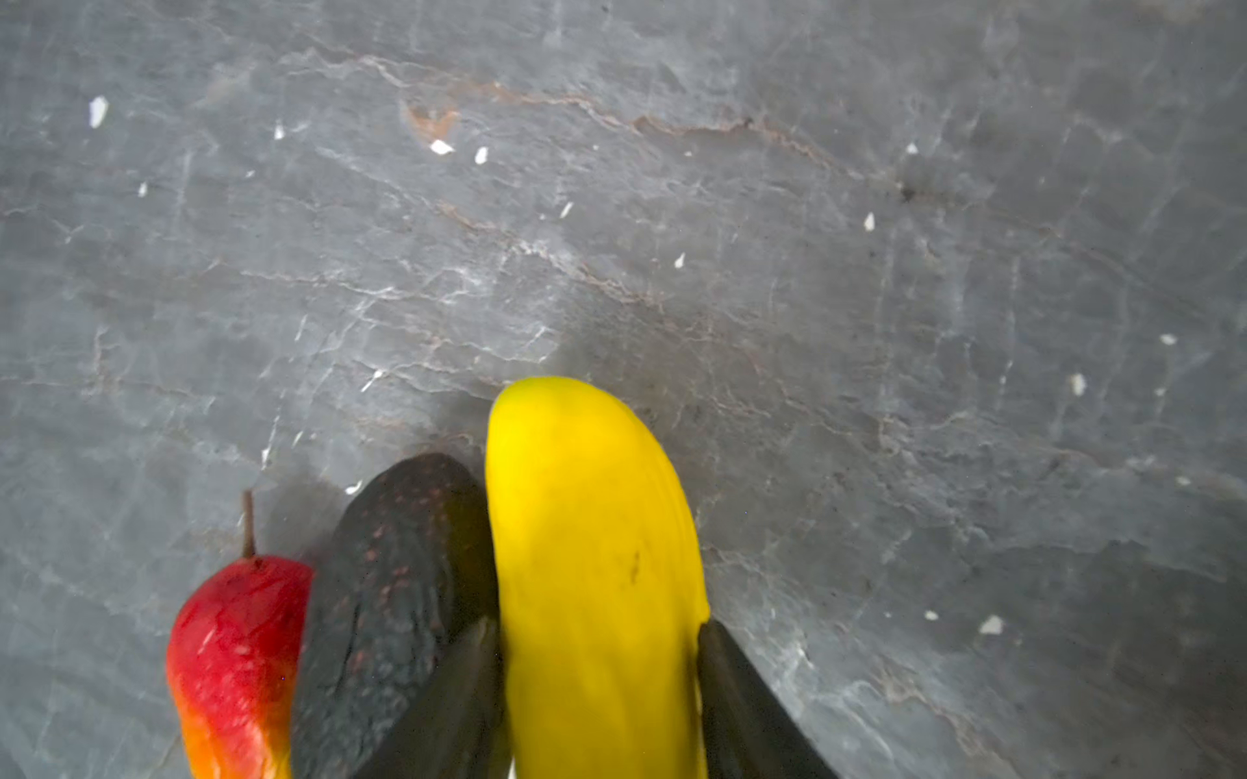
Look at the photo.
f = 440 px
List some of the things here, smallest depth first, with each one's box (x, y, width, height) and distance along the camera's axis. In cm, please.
- dark avocado: [291, 454, 207, 325]; 10.1 cm
- red pear: [166, 491, 147, 288]; 11.2 cm

